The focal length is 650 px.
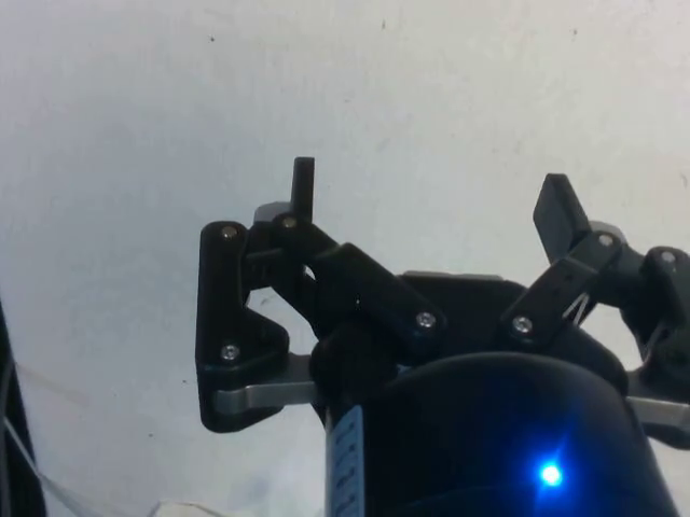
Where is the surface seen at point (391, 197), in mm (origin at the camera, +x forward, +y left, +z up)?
(507, -35, 56)

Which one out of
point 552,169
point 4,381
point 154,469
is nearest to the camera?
point 552,169

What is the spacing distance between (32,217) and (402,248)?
29.6cm

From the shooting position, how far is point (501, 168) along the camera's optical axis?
0.492 meters

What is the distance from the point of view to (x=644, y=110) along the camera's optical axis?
464mm

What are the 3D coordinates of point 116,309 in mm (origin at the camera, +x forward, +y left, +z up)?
(578, 202, -35)

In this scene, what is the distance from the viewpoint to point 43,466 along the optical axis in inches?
27.67

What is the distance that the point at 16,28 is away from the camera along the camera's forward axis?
44.0 cm

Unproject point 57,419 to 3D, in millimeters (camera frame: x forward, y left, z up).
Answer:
(659, 288, -149)

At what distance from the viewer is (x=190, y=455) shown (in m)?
0.689

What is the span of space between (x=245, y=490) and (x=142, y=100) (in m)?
0.444

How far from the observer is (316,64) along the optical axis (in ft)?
1.477

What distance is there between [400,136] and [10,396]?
45.9 cm

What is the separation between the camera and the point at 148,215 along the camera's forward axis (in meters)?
0.521

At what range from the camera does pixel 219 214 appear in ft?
1.705

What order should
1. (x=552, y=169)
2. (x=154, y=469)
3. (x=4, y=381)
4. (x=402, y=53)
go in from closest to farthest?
(x=402, y=53) → (x=552, y=169) → (x=4, y=381) → (x=154, y=469)

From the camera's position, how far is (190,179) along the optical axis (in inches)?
19.78

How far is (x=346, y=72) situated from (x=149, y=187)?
177mm

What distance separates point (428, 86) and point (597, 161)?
0.140 metres

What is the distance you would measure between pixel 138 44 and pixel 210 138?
78mm

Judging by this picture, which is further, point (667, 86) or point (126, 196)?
point (126, 196)

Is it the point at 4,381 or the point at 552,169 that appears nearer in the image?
the point at 552,169

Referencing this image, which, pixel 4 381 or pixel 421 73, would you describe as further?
pixel 4 381
